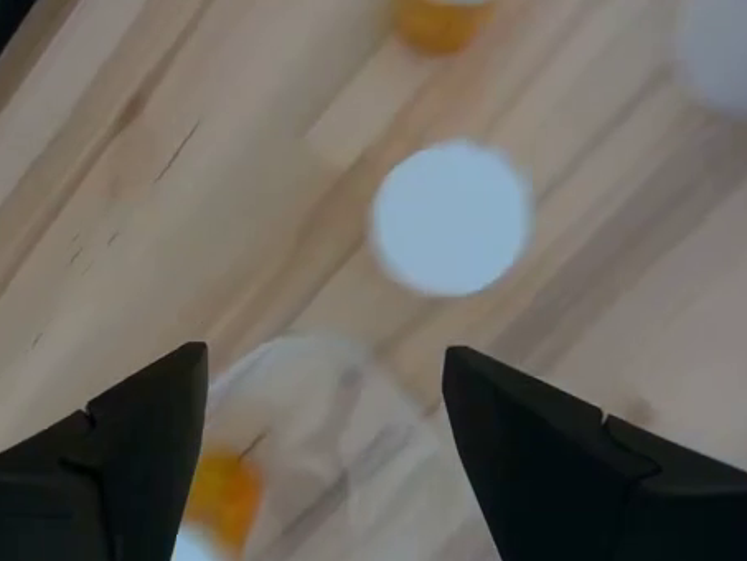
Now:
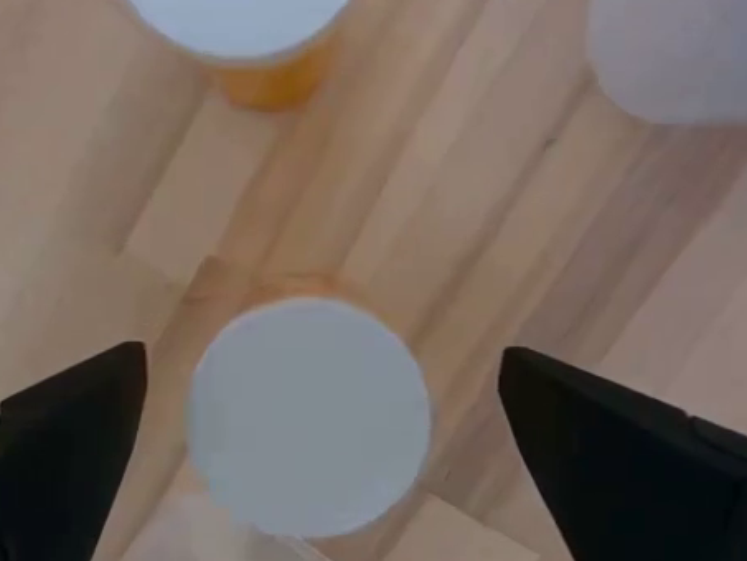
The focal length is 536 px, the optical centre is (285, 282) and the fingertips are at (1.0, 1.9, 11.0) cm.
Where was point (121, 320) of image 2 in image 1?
[289, 191]
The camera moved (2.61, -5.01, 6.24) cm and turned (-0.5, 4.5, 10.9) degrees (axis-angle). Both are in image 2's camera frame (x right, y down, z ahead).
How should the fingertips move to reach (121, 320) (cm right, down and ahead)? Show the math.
Match in image 1: (289, 191)
Lens distortion: small
With the camera's turn undone = (289, 191) rotated by (0.5, -4.5, -10.9) degrees = (229, 191)
Parallax in y = 191 − 320 = -129 px
Pixels from centre = 191 − 282 = -91 px
Depth = (focal length × move down − pixels from centre × move ahead) ÷ parallax = (536 × (-5.01) − (-91) × 6.24) ÷ (-129) = (-2685.36 − (-567.84)) ÷ (-129) = -2117.52 ÷ (-129) = 16.4 cm
Right of the camera = (x − centre x) × depth ÷ focal length = (121 − 285) × 16.4 ÷ 536 = -5.0 cm
Down from the camera = (y − centre y) × depth ÷ focal length = (320 − 282) × 16.4 ÷ 536 = 1.2 cm
From the fingertips = (right, down, depth) − fingertips = (-5.0, 1.2, 16.4) − (1.0, 1.9, 11.0) = (-6.0, -0.7, 5.4) cm
Between the fingers? no
